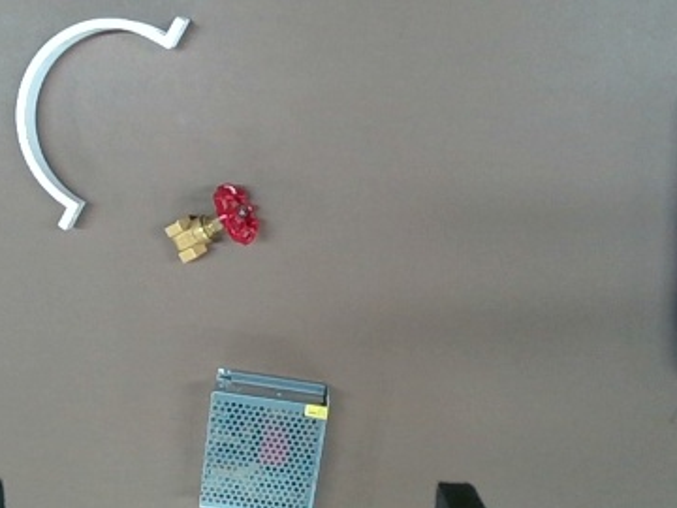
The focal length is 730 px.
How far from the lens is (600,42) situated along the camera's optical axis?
60.1cm

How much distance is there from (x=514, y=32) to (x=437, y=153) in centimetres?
11.2

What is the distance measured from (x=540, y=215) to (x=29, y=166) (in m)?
0.43

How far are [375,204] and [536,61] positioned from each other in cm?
17.2

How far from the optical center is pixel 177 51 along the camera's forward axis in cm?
58.8

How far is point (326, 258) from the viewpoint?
627mm

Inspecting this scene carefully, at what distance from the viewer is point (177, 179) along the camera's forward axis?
0.61m

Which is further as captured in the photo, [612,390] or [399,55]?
[612,390]

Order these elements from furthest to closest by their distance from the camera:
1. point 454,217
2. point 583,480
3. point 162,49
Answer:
point 583,480, point 454,217, point 162,49

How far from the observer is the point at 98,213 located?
61.0cm

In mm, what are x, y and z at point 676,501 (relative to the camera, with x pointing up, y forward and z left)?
(-221, 683, -300)

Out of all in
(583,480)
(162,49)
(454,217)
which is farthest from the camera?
(583,480)

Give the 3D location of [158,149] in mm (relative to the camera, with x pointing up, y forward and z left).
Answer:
(88, 602, 152)

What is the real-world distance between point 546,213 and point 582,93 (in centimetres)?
10.1

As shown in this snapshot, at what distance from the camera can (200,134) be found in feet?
1.97

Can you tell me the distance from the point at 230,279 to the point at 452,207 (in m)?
0.20

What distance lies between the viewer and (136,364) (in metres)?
0.64

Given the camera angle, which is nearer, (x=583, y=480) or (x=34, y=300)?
(x=34, y=300)

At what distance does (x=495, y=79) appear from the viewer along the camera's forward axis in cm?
60.4

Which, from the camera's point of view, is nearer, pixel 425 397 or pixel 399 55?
pixel 399 55

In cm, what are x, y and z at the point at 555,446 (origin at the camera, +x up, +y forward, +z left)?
(-17.1, 66.8, -19.1)

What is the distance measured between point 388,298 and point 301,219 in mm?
101

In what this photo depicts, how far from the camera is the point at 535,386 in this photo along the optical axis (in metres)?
0.66
